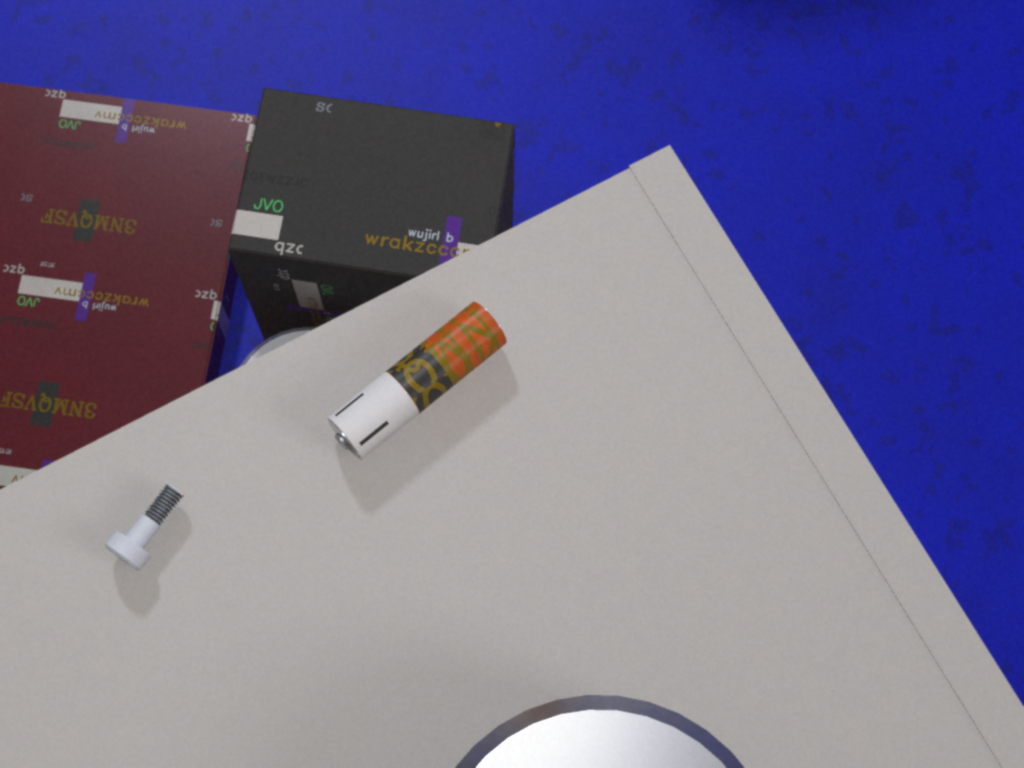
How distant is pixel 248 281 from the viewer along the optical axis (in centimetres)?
65.6

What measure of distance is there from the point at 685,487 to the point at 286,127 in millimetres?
250

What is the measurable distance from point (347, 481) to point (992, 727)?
176mm

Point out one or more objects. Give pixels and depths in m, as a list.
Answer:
- bolt [143,530]: 0.448 m

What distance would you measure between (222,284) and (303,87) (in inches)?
4.59

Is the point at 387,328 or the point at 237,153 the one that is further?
the point at 237,153

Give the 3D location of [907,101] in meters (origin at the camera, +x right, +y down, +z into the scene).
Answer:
(0.189, -0.135, 0.842)

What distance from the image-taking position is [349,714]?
0.443m

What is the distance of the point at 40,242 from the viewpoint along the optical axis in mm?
789

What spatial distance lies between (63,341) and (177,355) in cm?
5.1

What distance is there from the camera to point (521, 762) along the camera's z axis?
15.98 inches

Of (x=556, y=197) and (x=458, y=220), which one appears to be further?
(x=556, y=197)

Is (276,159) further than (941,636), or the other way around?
(276,159)

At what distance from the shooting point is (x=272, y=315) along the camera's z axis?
27.18 inches

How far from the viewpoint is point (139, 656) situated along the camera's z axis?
1.468 feet

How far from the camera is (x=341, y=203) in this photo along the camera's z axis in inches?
24.84

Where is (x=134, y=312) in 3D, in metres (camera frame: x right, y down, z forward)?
(-0.167, -0.032, 0.779)

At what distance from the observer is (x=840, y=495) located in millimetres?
461
